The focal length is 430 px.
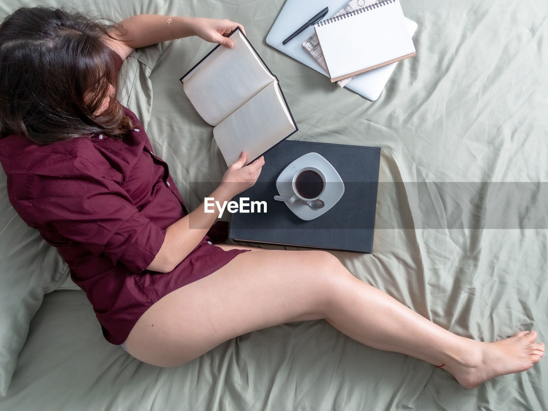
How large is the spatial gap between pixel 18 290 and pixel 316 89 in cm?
79

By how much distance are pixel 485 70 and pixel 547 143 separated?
0.70ft

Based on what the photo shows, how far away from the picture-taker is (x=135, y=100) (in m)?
1.02

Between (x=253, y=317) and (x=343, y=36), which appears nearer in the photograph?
(x=253, y=317)

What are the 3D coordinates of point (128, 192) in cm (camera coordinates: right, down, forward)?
(-28, -2, 82)

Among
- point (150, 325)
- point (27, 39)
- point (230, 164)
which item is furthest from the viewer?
point (230, 164)

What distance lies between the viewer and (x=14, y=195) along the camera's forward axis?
0.74 m

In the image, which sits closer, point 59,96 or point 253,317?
point 59,96

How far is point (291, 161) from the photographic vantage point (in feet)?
3.15

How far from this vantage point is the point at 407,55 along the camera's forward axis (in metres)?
0.97

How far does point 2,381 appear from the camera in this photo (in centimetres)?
89

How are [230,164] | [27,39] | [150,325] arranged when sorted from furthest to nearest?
1. [230,164]
2. [150,325]
3. [27,39]

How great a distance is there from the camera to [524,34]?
969 mm

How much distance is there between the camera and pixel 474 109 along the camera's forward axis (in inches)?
37.5

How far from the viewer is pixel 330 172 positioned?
3.05ft

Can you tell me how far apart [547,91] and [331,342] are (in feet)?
2.43

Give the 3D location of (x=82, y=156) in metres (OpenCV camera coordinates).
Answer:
(-0.32, -0.08, 0.73)

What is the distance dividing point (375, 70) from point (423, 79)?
11 cm

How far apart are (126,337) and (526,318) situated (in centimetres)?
81

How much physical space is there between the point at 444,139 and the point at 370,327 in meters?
0.45

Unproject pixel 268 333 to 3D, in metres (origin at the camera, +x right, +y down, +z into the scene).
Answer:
(-0.01, 0.28, 0.94)

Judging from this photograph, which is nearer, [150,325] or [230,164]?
[150,325]

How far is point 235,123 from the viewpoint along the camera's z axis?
94cm
